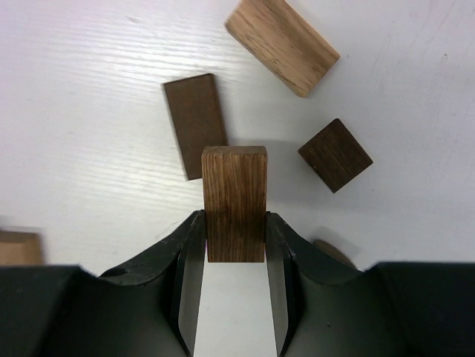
Which direction, right or left as seen by the camera, moves the brown block at column 334, row 152 horizontally farther from the mid-brown block at column 234, row 170?
[1] right
[2] left
1

A person stands opposite the camera, facing it. Is 'reach right from the brown block at column 334, row 152' the right advice for getting the mid-brown block at column 234, row 170?
[1] no
[2] yes
2

